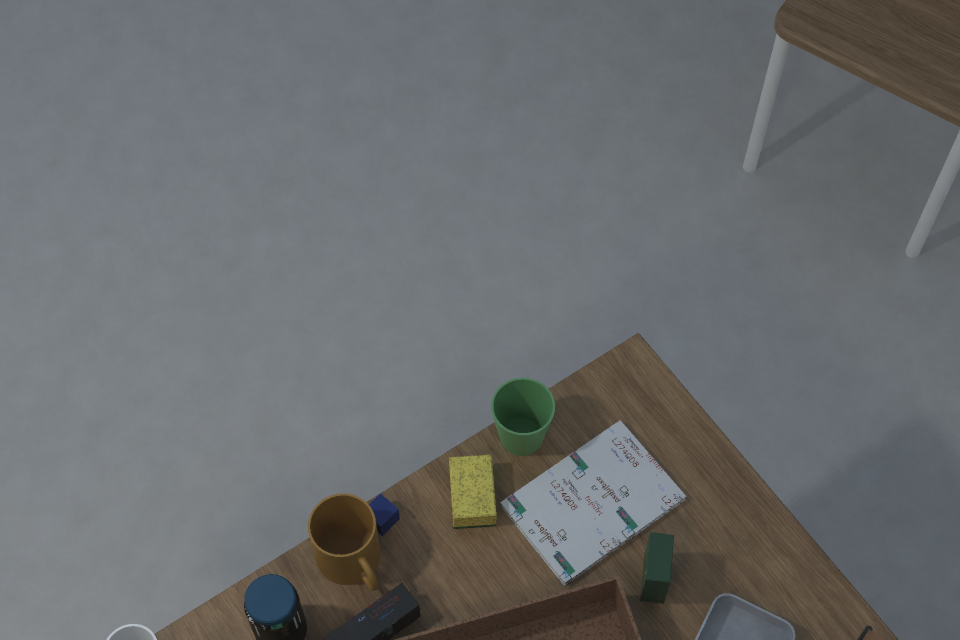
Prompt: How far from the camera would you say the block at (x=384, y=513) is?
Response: approx. 2.03 m

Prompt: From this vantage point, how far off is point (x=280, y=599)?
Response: approx. 1.88 m

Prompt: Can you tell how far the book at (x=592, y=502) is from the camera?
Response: approx. 2.07 m

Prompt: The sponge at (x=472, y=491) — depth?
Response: approx. 2.04 m

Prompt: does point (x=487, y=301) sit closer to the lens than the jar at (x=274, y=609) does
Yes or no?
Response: no

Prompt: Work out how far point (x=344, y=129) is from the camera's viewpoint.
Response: approx. 3.28 m

